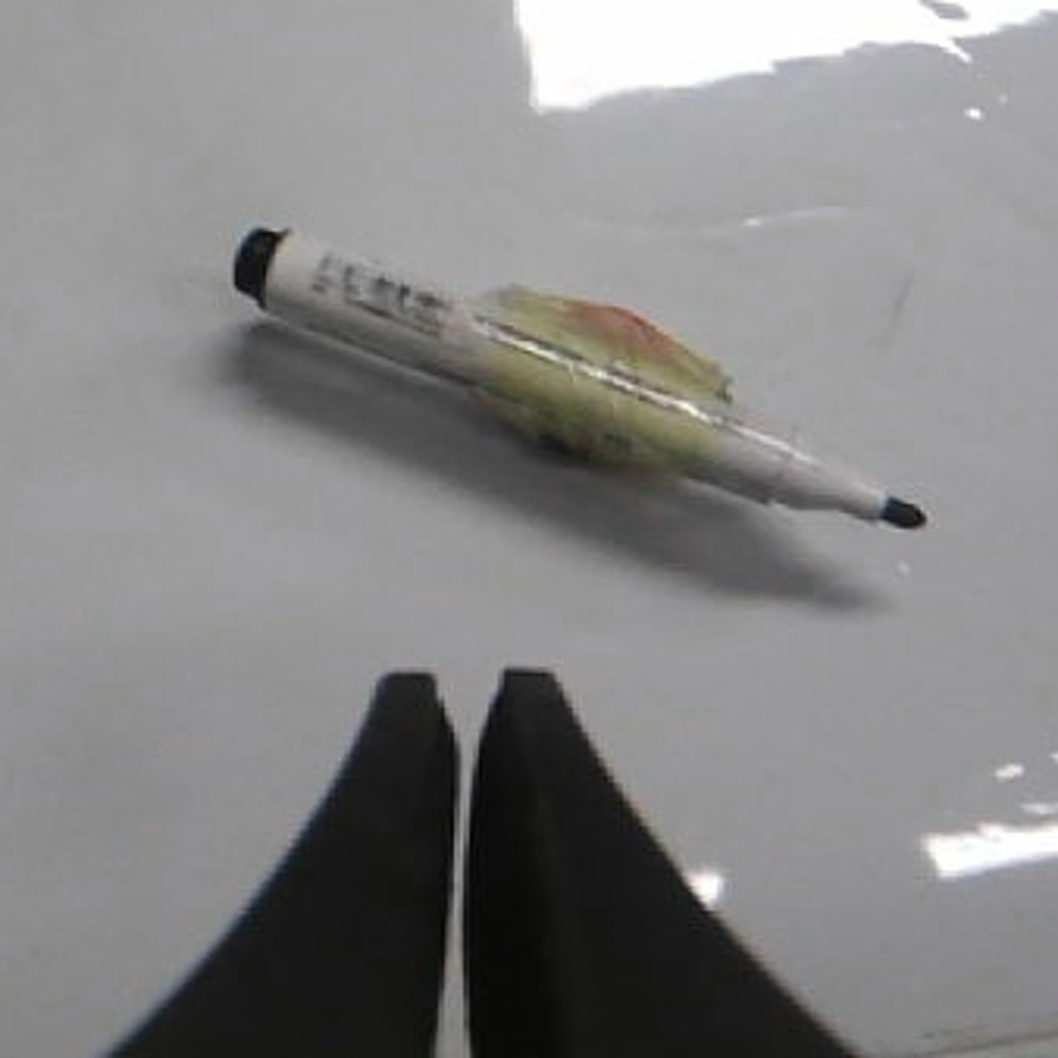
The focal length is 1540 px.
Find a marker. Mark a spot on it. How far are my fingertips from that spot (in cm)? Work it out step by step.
Where the fingertips would meet: at (460, 783), depth ≈ 11.6 cm
Marker: at (577, 374), depth ≈ 27.3 cm
Forward = object depth − fingertip depth = 27.3 − 11.6 = 15.7 cm
Right of the fingertips ≈ 2.0 cm
Down from the fingertips ≈ -2.8 cm
Straight-line distance = √(forward² + right² + down²) = √(15.7² + 2.0² + (-2.8)²) = 16.1 cm
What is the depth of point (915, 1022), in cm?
26.7
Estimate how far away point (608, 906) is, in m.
0.082
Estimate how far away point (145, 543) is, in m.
0.291
